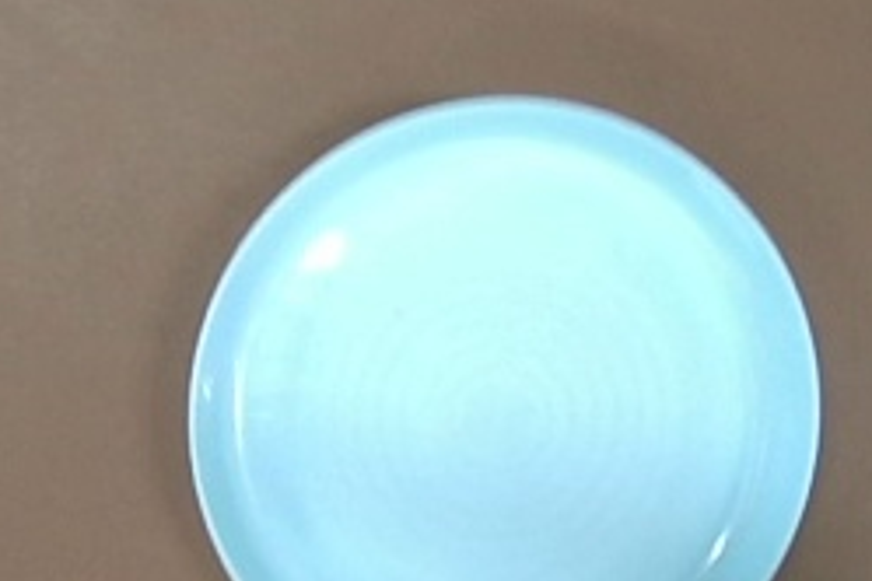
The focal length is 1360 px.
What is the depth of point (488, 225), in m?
0.405
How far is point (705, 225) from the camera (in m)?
0.399
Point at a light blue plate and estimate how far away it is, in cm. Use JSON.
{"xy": [506, 386], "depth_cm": 41.2}
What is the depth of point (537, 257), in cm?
40.7
